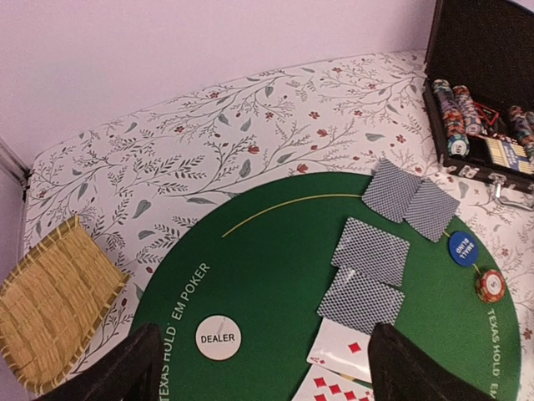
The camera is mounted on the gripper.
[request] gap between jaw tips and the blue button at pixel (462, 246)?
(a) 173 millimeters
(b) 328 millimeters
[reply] b
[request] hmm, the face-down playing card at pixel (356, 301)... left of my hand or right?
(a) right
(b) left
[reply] a
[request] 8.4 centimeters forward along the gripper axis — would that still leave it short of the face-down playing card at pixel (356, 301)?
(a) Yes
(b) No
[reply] a
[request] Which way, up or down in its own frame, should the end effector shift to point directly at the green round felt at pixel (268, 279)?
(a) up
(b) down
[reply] b
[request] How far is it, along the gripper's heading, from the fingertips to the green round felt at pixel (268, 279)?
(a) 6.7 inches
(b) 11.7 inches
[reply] a
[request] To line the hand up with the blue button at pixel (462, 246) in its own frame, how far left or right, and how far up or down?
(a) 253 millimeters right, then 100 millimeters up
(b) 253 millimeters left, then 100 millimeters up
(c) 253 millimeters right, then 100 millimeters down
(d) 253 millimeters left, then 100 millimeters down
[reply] c
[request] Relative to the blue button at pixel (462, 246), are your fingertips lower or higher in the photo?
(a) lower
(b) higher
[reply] a
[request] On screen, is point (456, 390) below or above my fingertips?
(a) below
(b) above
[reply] a
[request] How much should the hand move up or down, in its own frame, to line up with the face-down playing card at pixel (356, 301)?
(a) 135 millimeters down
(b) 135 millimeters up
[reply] a
